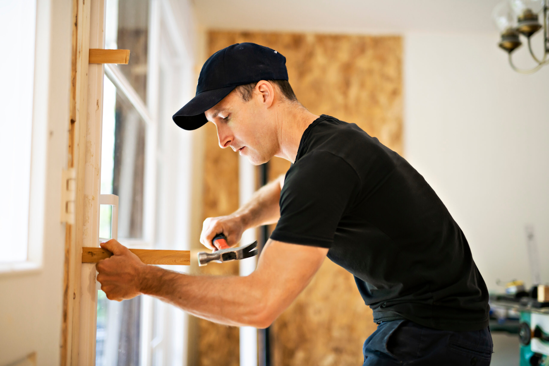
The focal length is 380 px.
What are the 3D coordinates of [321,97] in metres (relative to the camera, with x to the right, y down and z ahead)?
(0.43, -0.77, 3.45)

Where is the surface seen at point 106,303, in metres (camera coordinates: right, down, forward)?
(-0.61, 0.44, 1.40)

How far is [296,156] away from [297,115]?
18cm

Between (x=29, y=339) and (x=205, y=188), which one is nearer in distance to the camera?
(x=29, y=339)

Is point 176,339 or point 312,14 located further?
point 312,14

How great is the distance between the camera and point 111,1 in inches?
55.4

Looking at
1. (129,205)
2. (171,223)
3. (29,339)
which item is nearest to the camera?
(29,339)

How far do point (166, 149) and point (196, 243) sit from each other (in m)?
0.86

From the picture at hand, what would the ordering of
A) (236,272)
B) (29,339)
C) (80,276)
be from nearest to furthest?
(29,339), (80,276), (236,272)

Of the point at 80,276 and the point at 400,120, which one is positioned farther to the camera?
the point at 400,120

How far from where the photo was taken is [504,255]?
11.2 ft

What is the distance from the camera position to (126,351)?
162cm

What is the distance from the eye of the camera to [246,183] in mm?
3201

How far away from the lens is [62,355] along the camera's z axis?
84 centimetres

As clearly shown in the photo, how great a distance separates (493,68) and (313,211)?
3.61 metres

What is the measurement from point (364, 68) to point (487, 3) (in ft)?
3.52

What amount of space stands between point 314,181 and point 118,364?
123 cm

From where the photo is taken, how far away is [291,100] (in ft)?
3.90

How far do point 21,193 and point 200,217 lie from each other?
8.24 feet

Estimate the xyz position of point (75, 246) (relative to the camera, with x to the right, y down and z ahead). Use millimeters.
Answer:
(-455, 145, 877)

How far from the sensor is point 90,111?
947mm

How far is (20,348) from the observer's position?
71cm

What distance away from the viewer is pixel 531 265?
3.15m
